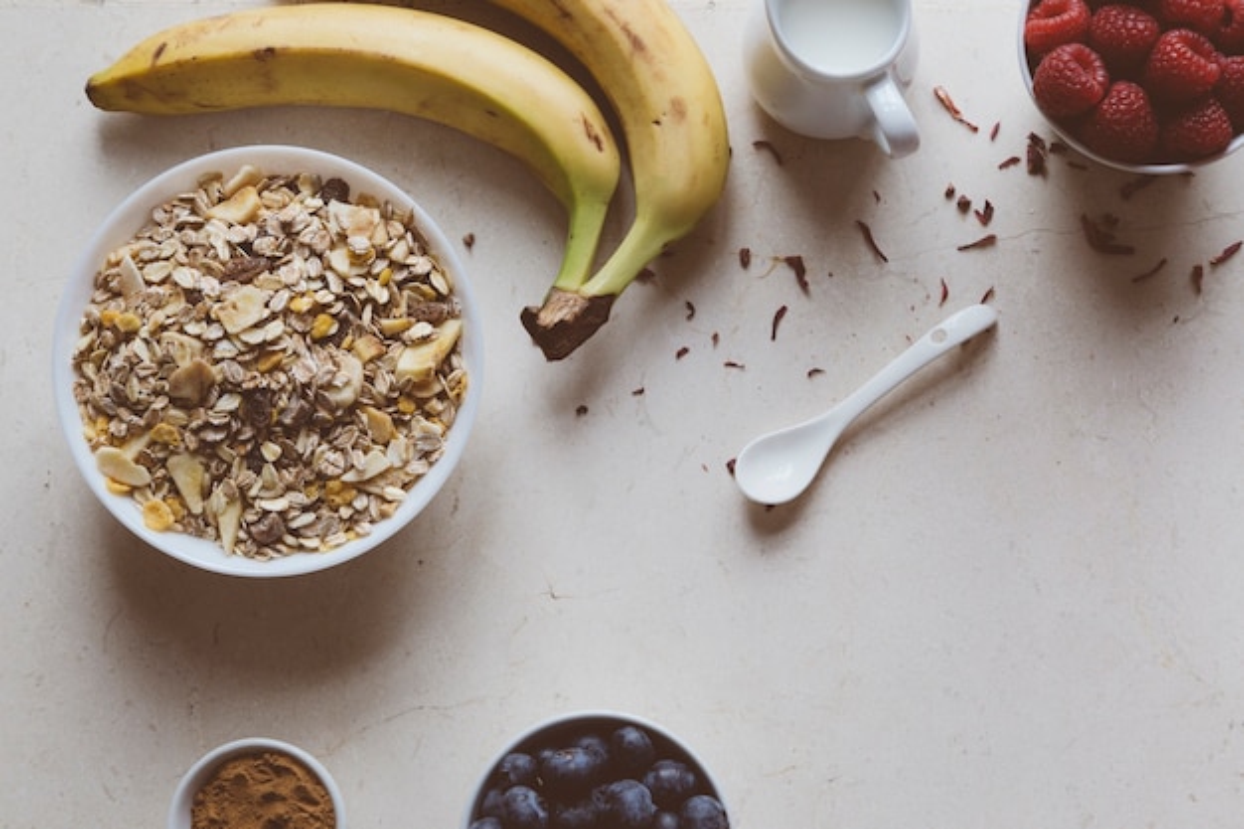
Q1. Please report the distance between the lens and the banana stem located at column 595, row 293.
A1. Approx. 678 mm

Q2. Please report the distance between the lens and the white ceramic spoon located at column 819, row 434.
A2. Approx. 704 mm

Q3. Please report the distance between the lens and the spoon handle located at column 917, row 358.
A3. Approx. 700 mm

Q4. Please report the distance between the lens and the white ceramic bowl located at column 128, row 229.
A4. Approx. 675 mm

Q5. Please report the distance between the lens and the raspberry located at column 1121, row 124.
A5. Approx. 656 mm

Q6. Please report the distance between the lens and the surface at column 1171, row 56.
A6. Approx. 646 mm

